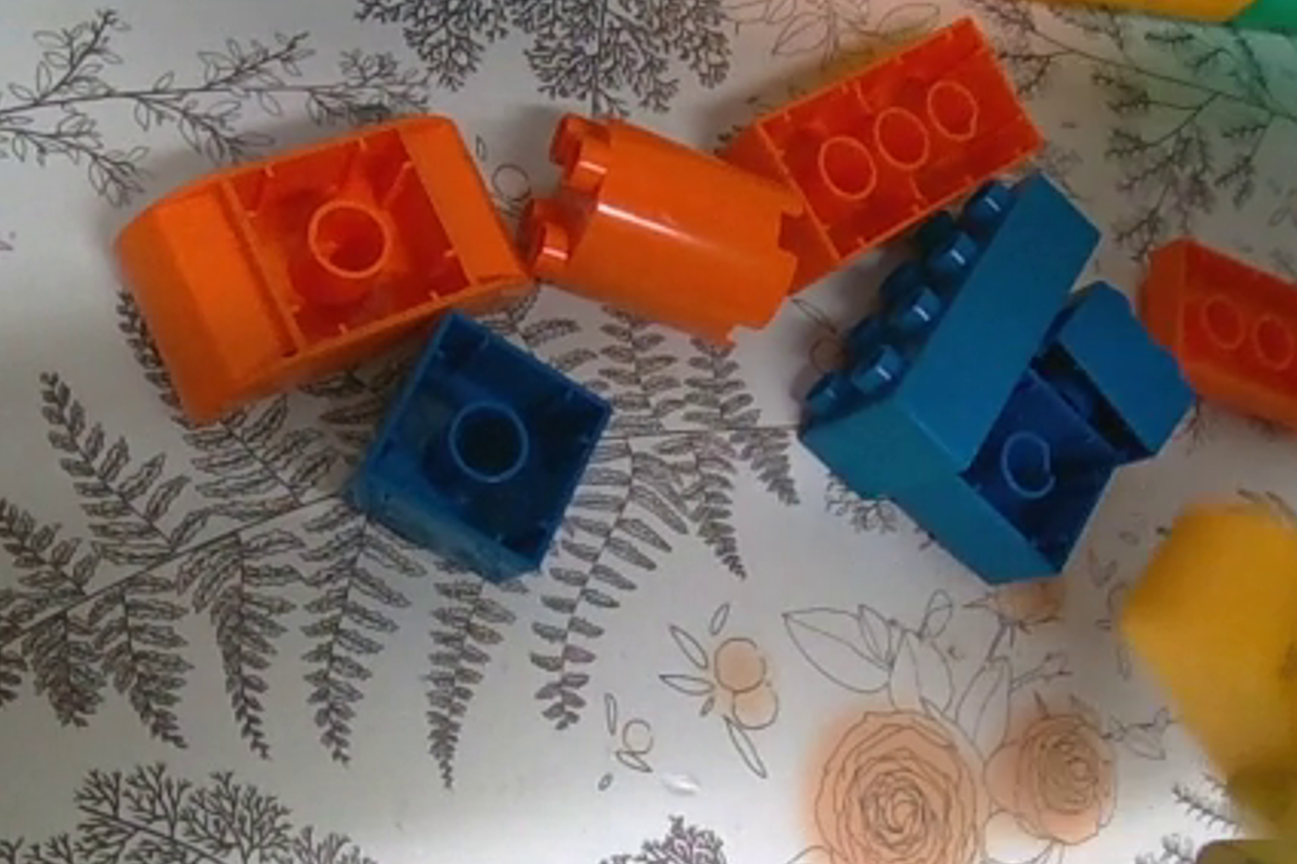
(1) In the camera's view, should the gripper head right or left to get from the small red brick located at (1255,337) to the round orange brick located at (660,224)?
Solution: left
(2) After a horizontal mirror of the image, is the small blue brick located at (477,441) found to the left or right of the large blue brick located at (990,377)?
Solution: right
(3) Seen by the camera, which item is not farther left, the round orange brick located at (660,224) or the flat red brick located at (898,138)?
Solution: the flat red brick
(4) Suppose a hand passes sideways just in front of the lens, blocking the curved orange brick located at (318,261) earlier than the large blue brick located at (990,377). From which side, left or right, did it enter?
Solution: left
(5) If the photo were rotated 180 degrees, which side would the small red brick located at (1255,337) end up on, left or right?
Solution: left
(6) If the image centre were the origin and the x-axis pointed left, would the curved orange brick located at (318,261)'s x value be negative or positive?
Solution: positive
